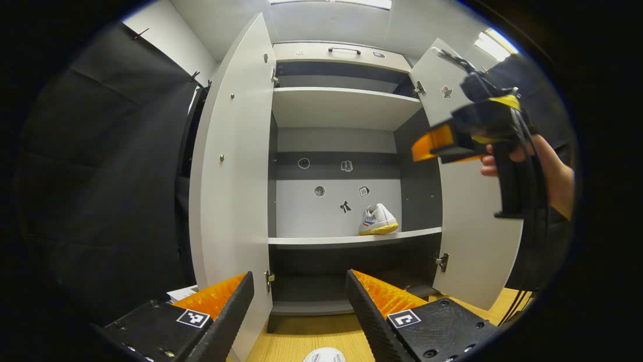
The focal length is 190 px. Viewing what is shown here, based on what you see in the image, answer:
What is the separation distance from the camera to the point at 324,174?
692 millimetres

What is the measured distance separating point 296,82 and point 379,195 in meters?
0.580

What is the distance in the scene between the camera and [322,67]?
51.6 centimetres

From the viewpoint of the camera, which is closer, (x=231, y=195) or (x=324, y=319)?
(x=231, y=195)

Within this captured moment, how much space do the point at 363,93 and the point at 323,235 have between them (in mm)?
559

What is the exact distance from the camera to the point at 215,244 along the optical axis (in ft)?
0.501

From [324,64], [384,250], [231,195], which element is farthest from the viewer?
[384,250]

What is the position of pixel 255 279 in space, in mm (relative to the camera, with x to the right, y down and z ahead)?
(-110, 188, 258)

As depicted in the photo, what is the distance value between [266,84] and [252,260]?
0.429 meters

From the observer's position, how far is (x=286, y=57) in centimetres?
47.2

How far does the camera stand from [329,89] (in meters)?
0.460

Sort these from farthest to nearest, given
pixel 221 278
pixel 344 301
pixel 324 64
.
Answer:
pixel 324 64, pixel 344 301, pixel 221 278

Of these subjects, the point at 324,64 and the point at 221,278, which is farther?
the point at 324,64

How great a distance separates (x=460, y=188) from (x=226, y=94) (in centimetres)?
48.6

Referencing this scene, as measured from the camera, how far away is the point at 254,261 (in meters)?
0.267

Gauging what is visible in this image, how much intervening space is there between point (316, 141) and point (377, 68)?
15.57 inches

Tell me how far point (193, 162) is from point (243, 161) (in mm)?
115

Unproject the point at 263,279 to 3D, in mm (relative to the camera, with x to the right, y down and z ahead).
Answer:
(-111, 221, 308)

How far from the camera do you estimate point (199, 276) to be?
12.0 centimetres

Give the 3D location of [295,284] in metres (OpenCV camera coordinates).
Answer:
(-0.072, 0.357, 0.480)

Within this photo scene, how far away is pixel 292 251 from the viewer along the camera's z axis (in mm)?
584

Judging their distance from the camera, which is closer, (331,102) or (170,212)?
(331,102)

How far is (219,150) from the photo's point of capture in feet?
0.579
